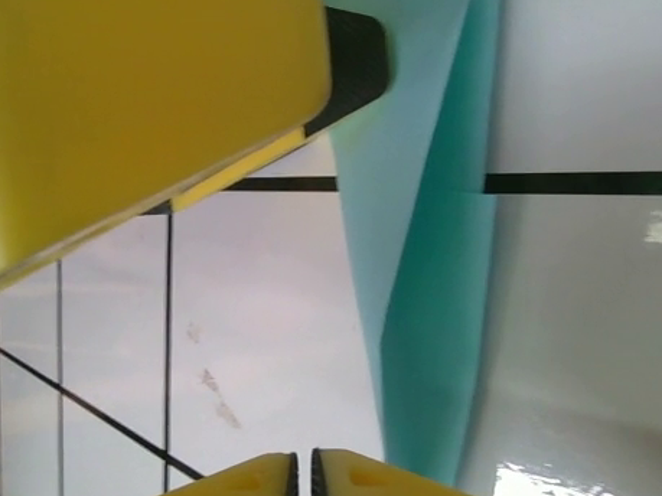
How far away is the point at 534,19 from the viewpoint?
0.367 feet

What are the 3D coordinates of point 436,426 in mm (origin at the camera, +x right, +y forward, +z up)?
(23, 127, -40)

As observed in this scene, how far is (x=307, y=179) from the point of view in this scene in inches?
6.02

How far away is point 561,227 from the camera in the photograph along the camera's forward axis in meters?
0.11

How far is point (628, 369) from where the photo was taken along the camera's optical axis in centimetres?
10.1

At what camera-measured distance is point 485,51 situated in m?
0.12

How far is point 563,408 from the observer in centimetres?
10.9

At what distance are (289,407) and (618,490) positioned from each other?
0.09m

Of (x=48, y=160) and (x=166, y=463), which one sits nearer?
(x=48, y=160)

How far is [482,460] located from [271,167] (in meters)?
0.09

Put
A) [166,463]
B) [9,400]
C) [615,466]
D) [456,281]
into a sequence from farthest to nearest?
[9,400]
[166,463]
[456,281]
[615,466]

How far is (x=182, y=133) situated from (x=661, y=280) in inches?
3.31

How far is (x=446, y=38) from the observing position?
4.75 inches

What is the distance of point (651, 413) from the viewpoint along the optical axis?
99 mm

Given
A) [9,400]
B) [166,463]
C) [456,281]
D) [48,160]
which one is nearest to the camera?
[48,160]

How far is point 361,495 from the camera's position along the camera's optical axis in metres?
0.07

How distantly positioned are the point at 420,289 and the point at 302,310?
3.9 cm

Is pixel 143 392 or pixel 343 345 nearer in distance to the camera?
pixel 343 345

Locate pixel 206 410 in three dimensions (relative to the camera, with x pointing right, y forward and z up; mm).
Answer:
(-42, 187, -55)

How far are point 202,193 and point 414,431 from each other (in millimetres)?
76

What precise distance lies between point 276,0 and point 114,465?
23.1cm

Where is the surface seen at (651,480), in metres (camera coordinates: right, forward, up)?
(0.055, 0.099, -0.040)
